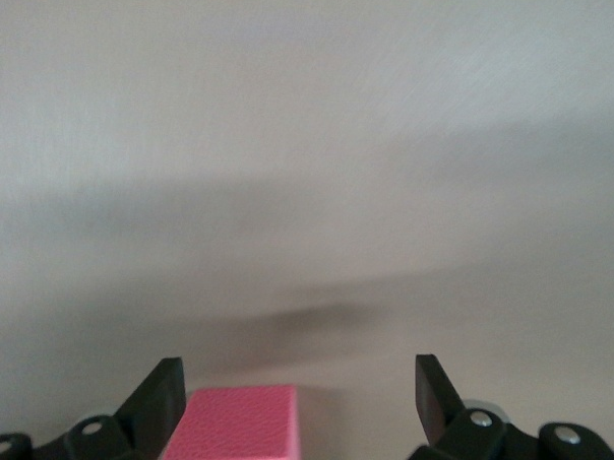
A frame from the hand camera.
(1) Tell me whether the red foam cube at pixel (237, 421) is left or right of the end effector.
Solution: Left.
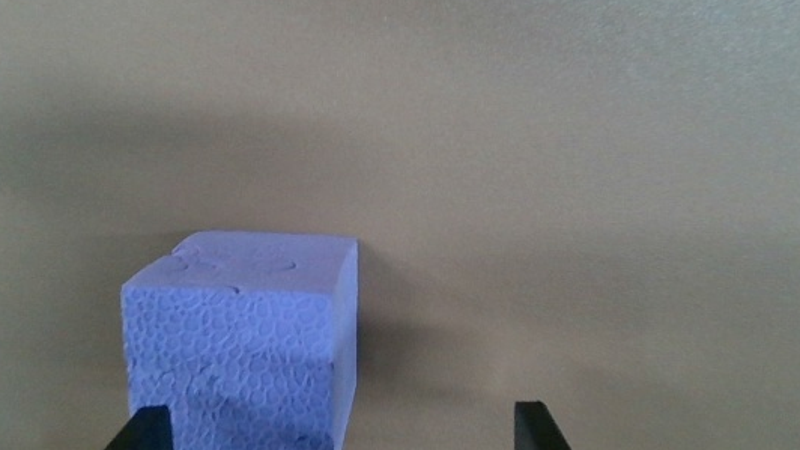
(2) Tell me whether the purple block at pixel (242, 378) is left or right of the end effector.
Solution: Left.
